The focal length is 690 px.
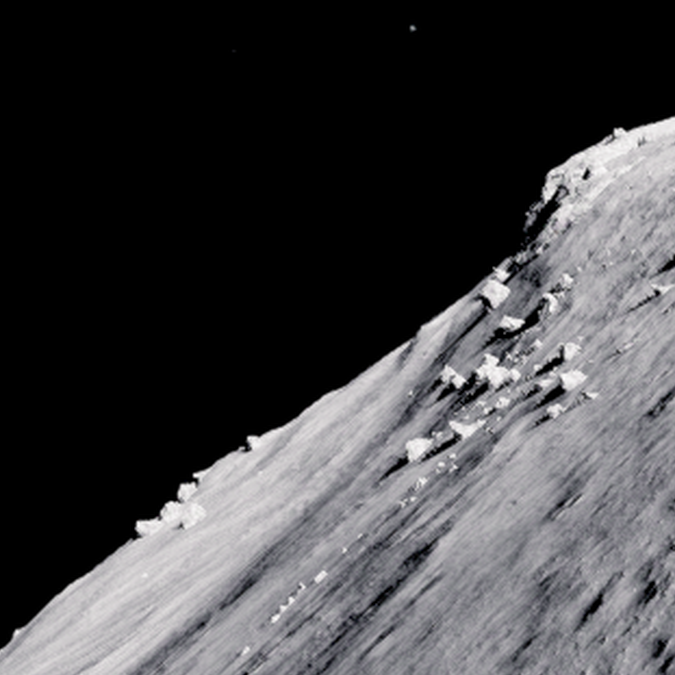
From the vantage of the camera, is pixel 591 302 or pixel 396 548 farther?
pixel 591 302

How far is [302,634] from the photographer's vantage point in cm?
2234

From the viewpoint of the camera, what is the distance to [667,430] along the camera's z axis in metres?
15.0

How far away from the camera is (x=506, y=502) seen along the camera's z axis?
63.3 ft

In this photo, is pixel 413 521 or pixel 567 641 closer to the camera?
pixel 567 641

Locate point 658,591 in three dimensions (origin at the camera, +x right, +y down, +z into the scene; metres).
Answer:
(4.26, 3.23, 9.57)

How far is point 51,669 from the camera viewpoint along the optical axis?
6740cm

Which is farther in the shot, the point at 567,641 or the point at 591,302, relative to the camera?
the point at 591,302

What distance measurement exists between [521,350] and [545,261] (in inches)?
1100

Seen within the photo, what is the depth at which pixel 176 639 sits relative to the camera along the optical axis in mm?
48126

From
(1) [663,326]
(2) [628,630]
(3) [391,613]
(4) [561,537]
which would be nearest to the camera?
(2) [628,630]

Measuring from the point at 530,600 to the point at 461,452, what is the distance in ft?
65.8

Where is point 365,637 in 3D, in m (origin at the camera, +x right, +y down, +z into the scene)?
(0.77, 6.56, 17.41)

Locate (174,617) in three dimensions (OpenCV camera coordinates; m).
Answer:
(-12.08, 20.67, 60.28)

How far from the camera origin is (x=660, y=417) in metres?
16.2

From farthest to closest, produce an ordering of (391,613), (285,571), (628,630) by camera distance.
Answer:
(285,571), (391,613), (628,630)

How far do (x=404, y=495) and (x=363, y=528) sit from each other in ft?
7.37

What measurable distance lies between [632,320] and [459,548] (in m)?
18.0

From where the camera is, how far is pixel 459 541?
62.9ft

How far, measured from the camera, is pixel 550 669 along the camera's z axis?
990 cm

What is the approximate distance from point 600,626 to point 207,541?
263ft

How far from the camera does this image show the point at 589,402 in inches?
912

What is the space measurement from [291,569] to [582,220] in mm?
54005
